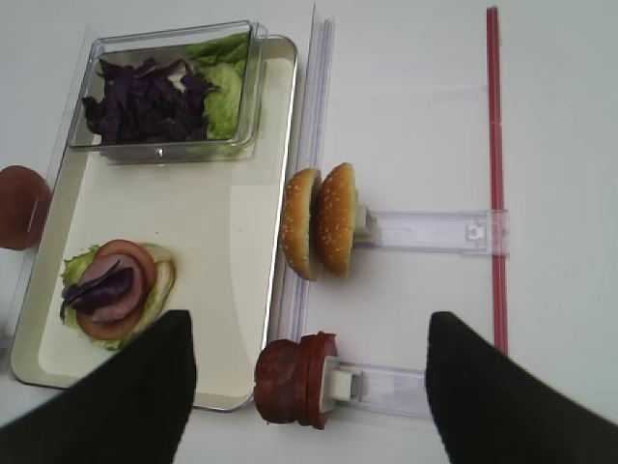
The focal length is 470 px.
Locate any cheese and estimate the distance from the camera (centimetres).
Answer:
Cheese not visible.
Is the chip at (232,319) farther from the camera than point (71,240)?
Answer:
Not in frame.
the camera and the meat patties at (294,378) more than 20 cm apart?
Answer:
Yes.
